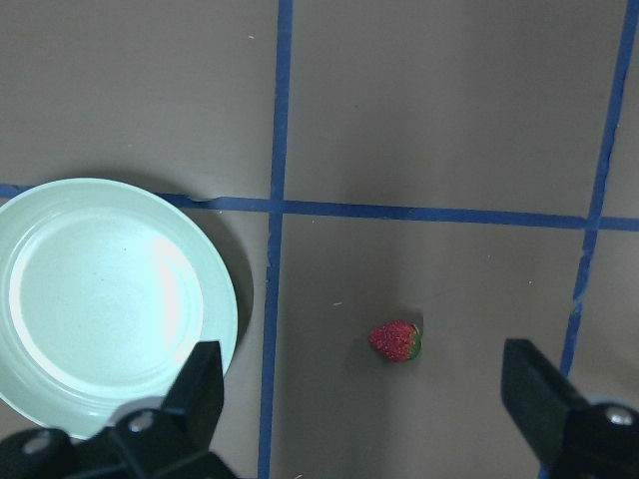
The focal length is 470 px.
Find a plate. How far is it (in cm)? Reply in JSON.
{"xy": [114, 283], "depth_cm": 34.2}
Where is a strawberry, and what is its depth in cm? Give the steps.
Pixel: (395, 339)
Opposite edges: (383, 325), (414, 356)
Size in the image = sqrt((414 - 383)^2 + (356 - 325)^2) = 44 px
Real size ≈ 3.3 cm
Distance = focal length * real size / size in the image = 470 * 3.3 / 44 = 35.2 cm
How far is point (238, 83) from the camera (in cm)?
32.1
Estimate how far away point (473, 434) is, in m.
0.389
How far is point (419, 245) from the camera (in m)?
0.351
